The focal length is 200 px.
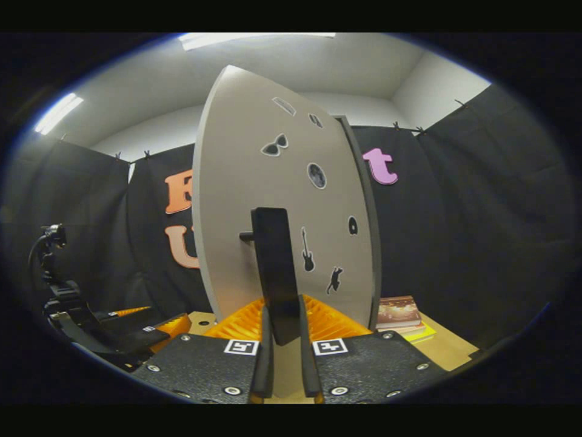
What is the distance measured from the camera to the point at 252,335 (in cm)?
8.1

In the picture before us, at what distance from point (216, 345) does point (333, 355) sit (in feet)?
0.161

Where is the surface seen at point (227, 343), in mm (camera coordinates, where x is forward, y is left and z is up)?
(64, 27, -62)

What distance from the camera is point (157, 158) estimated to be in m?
0.855

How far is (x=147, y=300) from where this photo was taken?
69.8cm

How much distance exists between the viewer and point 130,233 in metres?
0.734

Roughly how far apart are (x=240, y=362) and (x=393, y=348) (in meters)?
0.061

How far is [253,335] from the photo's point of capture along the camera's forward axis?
0.081m

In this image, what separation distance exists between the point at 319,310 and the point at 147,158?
121.6 cm

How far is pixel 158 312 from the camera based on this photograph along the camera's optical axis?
0.710m

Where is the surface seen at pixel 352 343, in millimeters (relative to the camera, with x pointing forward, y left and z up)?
(62, -26, -58)

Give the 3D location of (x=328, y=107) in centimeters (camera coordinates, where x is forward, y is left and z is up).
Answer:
(149.7, -35.3, 116.4)

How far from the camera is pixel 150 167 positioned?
83.3 centimetres

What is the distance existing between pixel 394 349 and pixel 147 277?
106.4cm

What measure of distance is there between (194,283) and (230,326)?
83.6 centimetres

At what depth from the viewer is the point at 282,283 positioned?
121 mm

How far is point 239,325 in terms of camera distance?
90 millimetres

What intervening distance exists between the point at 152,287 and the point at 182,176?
668 millimetres
